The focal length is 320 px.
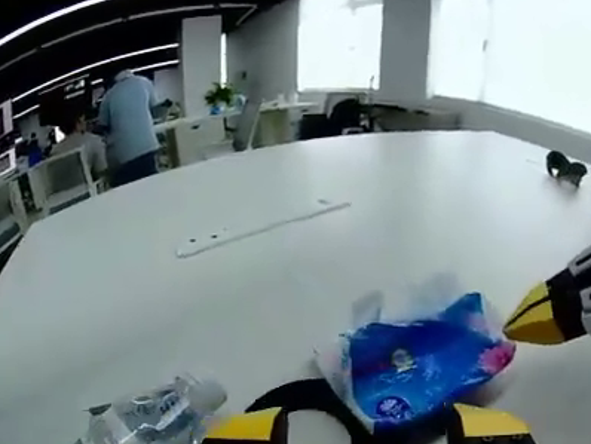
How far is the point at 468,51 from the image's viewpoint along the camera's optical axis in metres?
2.097

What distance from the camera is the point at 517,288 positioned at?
0.290 m

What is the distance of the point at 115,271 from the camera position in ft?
1.327

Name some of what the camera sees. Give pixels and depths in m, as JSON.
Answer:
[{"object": "worktop", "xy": [297, 269], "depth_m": 0.364}]

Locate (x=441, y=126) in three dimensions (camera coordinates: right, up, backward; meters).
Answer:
(1.118, 0.804, -2.250)

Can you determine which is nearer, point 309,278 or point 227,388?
point 227,388

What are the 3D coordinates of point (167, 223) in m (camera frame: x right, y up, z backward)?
(-0.232, 0.005, -0.536)

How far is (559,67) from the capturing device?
4.745 ft

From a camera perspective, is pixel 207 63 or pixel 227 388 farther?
pixel 207 63

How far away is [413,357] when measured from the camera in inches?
7.59

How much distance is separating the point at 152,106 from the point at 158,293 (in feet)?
8.284

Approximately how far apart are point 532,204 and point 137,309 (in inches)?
28.61

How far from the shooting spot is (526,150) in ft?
3.766

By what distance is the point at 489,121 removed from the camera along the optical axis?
2063mm

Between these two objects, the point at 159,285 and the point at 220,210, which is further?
the point at 220,210

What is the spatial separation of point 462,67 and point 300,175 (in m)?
2.370

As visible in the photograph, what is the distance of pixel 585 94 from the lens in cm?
131.7

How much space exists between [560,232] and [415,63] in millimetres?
2698
